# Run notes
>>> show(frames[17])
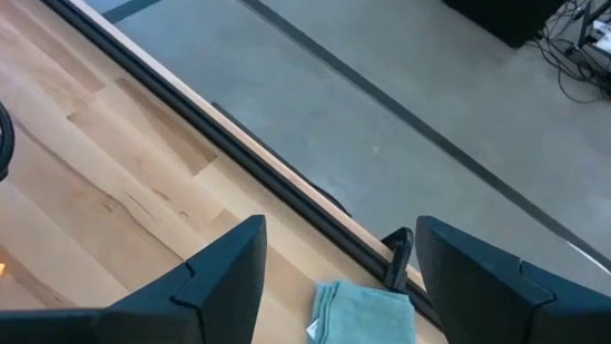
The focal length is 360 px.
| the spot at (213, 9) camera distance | 1.81 m |
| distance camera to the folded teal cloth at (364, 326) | 0.40 m |
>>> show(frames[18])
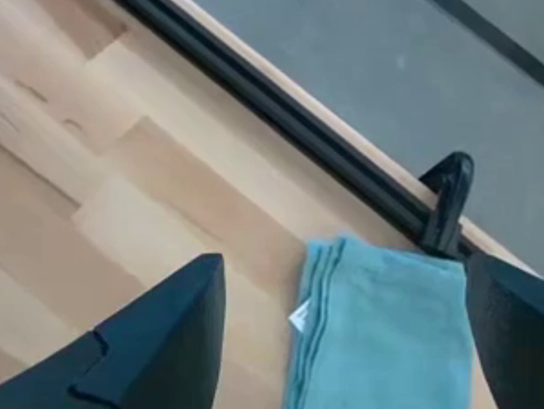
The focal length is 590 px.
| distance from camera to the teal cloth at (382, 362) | 0.37 m |
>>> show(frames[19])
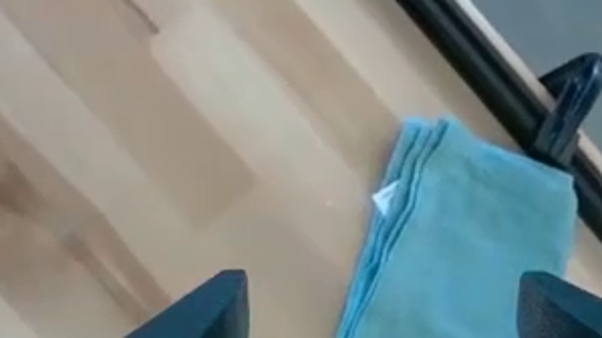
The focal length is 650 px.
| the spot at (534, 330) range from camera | 0.10 m |
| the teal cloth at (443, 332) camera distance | 0.35 m |
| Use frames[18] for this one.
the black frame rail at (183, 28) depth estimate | 0.42 m |
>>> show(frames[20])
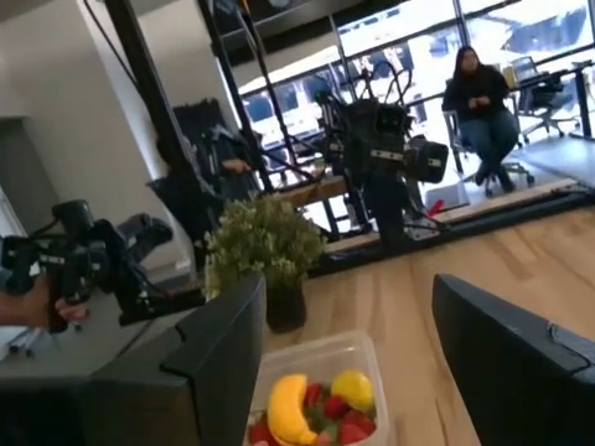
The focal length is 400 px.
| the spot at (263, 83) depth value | 3.57 m |
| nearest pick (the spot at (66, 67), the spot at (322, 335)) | The spot at (322, 335) |
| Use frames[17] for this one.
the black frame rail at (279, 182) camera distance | 0.45 m |
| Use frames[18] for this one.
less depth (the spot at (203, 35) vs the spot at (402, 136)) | The spot at (203, 35) |
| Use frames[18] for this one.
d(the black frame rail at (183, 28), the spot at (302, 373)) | 0.25 m |
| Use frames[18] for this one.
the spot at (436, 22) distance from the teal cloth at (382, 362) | 1.49 m |
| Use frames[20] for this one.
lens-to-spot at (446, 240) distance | 0.77 m |
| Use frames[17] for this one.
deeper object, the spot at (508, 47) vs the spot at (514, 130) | The spot at (508, 47) |
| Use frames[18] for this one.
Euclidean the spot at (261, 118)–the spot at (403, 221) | 0.12 m |
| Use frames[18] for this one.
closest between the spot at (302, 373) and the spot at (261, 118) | The spot at (302, 373) |
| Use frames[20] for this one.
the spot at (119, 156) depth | 3.80 m |
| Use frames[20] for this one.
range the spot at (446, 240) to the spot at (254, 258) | 0.40 m |
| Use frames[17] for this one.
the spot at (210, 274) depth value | 0.07 m |
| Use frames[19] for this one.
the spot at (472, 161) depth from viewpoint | 0.38 m |
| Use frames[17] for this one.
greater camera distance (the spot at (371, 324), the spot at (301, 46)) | The spot at (301, 46) |
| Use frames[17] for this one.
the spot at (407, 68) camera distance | 1.98 m |
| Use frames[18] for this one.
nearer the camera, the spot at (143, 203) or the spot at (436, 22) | The spot at (143, 203) |
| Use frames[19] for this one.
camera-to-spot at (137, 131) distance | 0.35 m |
